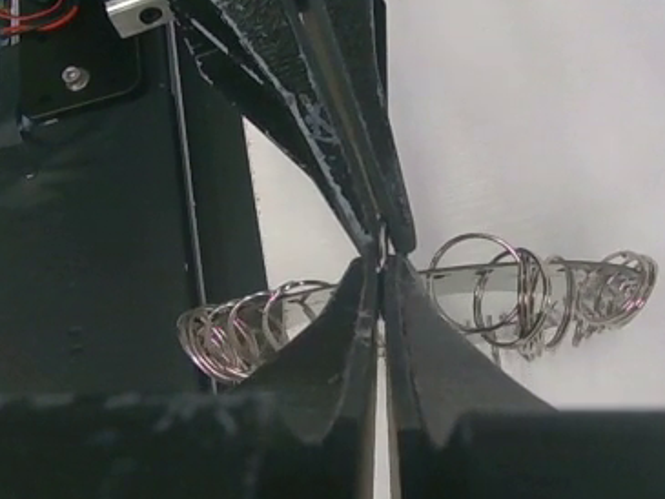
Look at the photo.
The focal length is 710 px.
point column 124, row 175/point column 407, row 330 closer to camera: Point column 407, row 330
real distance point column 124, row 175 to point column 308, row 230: 10.4 cm
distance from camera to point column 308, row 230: 34.6 cm
